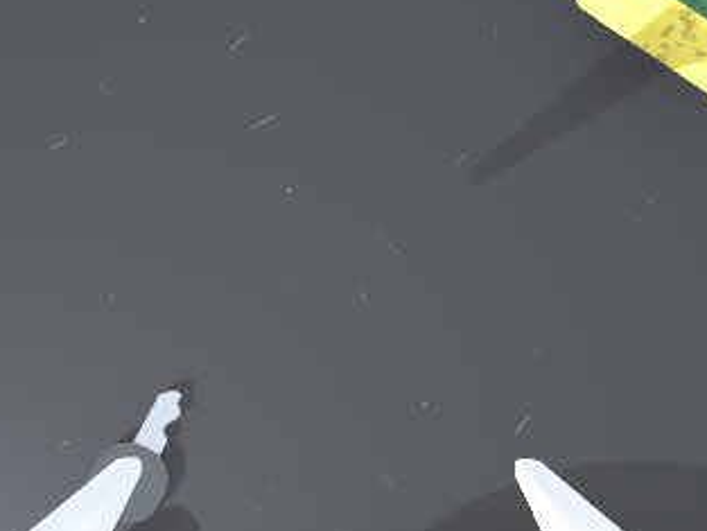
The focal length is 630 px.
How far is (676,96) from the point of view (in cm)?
21.8

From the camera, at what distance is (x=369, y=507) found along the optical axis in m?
0.190

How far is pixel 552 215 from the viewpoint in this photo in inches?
8.21

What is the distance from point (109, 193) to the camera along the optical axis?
0.197m

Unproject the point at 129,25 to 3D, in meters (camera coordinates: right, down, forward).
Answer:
(-0.073, -0.078, 0.206)

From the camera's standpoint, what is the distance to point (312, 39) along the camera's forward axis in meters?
0.210

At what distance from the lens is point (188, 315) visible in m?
0.194

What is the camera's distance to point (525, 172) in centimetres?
21.0

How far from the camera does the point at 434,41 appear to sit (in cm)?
21.4

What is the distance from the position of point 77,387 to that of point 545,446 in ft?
0.482

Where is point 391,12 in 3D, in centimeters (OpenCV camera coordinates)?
(1.3, -8.5, 21.4)
